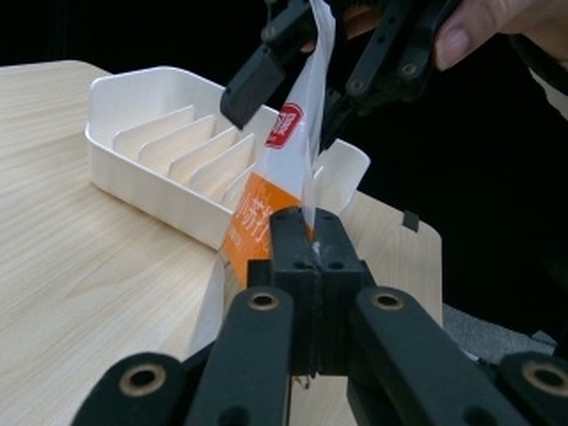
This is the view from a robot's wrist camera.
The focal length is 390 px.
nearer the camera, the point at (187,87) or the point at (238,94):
The point at (238,94)
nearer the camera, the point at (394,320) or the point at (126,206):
The point at (394,320)
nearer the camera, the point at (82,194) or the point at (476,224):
The point at (82,194)
